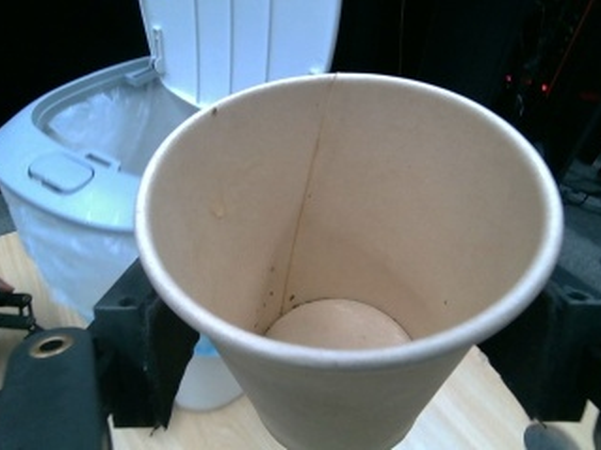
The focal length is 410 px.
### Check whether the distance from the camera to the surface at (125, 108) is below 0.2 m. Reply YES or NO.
NO.

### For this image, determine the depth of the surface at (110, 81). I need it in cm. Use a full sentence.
The surface at (110, 81) is at a depth of 31.8 cm.

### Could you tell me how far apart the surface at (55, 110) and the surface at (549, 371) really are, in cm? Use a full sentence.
The distance of the surface at (55, 110) from the surface at (549, 371) is about 32.1 cm.

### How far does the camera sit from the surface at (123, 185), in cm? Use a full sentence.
The surface at (123, 185) is at a depth of 21.0 cm.

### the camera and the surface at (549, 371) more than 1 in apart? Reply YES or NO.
YES.

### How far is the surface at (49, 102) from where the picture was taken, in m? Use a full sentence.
In camera coordinates, the surface at (49, 102) has a depth of 0.280 m.

